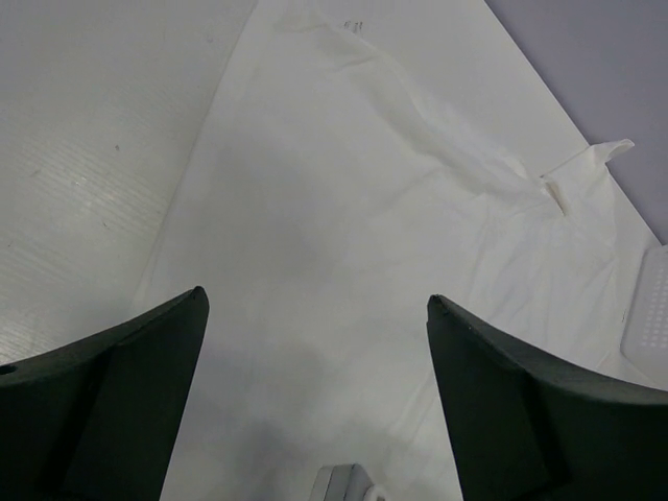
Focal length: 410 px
The Euclidean distance from the gripper fingertips to the white cloth at pixel (x=339, y=200) is 24.2 centimeters.
